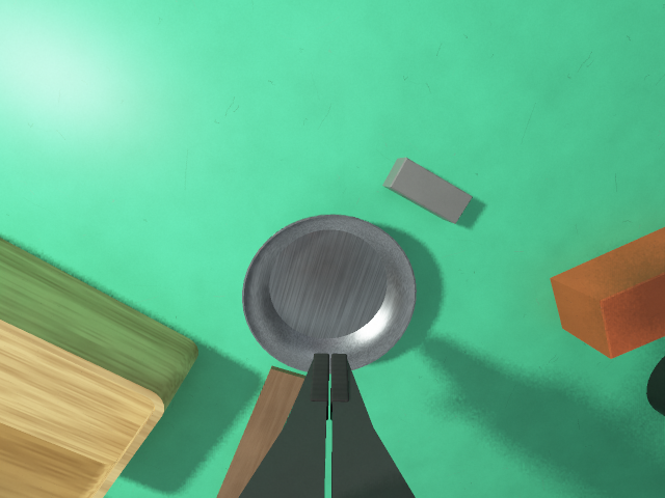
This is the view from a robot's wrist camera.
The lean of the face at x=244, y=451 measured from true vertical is 90°.
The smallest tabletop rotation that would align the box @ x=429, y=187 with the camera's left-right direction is 28°.
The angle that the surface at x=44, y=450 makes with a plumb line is 0°.
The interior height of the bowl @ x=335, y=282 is 0.02 metres.
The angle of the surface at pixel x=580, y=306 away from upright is 0°.
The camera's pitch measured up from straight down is 16°.
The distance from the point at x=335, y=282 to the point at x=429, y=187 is 0.09 metres.
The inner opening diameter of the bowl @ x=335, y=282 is 0.11 metres.
